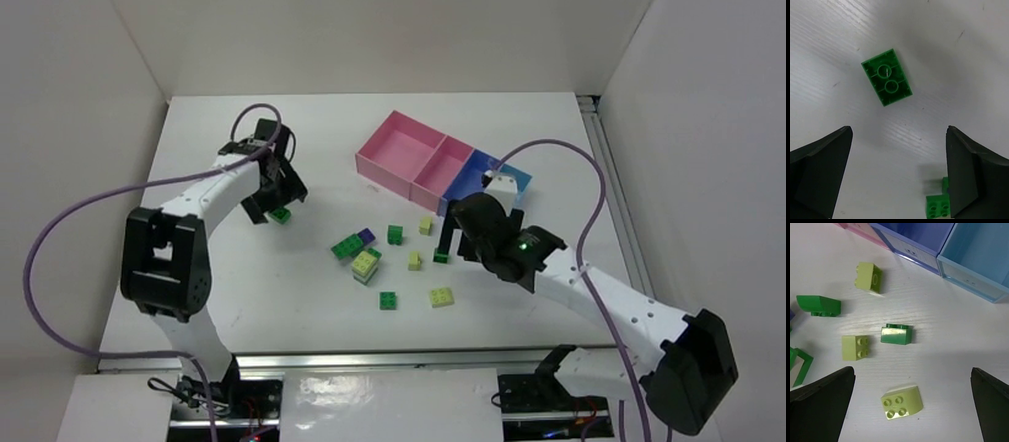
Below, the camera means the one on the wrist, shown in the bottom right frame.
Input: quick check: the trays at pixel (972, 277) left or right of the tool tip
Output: right
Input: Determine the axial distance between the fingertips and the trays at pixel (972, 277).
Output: around 9.1 centimeters
